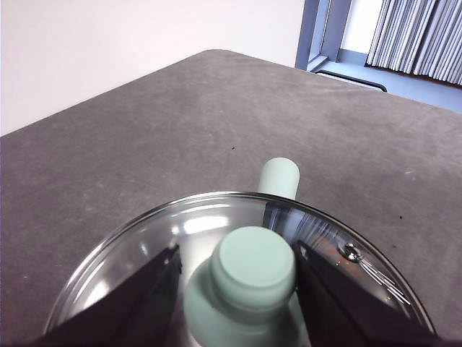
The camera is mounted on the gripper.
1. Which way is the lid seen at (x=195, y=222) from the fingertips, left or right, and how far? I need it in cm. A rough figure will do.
About 2cm left.
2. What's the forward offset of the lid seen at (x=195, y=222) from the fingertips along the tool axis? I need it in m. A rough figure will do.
Around 0.05m forward.
